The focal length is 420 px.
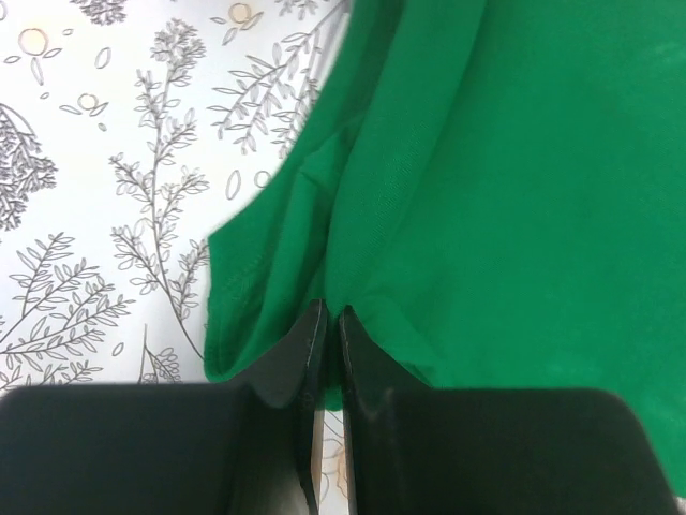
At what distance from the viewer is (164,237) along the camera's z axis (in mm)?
157

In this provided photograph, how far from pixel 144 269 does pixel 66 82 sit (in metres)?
0.072

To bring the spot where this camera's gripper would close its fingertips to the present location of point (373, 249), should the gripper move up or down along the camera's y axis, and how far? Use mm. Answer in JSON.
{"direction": "up", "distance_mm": 22}

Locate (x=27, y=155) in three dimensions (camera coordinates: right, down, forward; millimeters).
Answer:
(-109, -38, 147)

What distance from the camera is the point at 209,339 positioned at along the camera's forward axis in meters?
0.161

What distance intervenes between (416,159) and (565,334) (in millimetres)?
103

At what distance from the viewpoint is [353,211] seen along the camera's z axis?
5.77 inches

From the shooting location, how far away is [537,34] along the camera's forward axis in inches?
6.32

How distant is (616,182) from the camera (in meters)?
0.175

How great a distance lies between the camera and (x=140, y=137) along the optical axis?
6.04 inches

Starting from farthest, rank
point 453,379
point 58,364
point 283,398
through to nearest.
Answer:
point 453,379, point 58,364, point 283,398

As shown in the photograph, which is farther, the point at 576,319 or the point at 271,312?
the point at 576,319

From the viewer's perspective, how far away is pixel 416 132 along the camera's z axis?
0.147 m

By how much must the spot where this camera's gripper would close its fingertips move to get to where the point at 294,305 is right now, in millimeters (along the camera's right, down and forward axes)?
(-14, -2, 7)

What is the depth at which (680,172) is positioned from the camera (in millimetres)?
174

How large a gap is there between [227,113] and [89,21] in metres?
0.056

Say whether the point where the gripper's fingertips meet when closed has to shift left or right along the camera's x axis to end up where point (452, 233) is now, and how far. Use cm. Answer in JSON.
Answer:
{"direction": "right", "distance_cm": 4.9}

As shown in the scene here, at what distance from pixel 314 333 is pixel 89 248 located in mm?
97

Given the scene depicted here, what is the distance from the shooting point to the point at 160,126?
154 millimetres

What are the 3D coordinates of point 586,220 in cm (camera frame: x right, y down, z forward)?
(10.7, -1.7, 17.7)

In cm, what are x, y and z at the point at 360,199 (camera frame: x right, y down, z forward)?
(0.9, -2.2, 14.6)

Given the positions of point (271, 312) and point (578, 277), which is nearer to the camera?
point (271, 312)

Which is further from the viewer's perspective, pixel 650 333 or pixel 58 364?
pixel 650 333

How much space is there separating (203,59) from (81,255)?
0.085 m

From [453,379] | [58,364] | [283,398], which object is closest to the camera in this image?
[283,398]

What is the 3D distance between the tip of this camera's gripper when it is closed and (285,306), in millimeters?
18

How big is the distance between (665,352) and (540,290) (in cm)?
6.3
